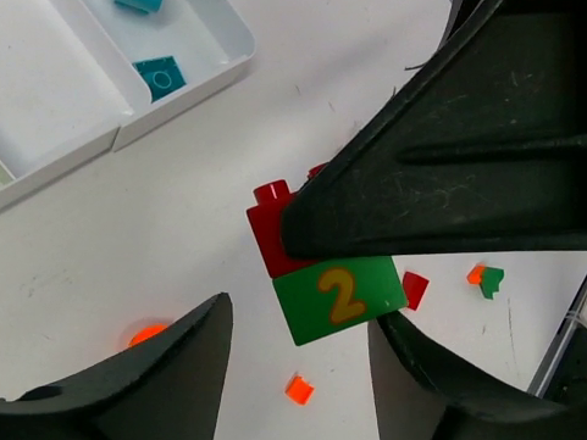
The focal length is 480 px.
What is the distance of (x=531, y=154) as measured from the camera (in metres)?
0.11

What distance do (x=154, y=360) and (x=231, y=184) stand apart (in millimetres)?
302

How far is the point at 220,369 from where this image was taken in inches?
5.12

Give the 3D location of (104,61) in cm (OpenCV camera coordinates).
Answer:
(-13.3, -11.1, 34.8)

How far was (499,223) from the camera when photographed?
0.11 m

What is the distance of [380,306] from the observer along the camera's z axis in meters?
0.12

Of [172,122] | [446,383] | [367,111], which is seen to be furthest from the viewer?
[367,111]

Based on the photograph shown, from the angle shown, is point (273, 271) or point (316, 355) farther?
point (316, 355)

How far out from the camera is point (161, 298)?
1.110 ft

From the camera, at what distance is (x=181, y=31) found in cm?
39.7

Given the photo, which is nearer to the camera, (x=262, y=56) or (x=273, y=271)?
(x=273, y=271)

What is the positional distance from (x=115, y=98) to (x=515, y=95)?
308 millimetres

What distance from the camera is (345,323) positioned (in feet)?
0.40

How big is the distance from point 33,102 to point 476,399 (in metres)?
0.34

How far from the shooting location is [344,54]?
485mm

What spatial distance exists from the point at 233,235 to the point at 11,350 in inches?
6.50

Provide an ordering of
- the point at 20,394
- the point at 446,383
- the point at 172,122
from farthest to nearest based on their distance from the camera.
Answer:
the point at 172,122
the point at 20,394
the point at 446,383

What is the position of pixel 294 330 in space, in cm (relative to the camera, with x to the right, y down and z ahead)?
(0.0, 2.9, 12.4)

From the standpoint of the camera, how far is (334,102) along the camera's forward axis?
1.517 ft

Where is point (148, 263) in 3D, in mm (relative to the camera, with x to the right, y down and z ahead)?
(-102, 31, 340)

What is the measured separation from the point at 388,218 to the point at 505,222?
2.8 cm

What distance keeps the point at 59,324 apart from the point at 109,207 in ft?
0.28

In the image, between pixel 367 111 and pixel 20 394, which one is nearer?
pixel 20 394
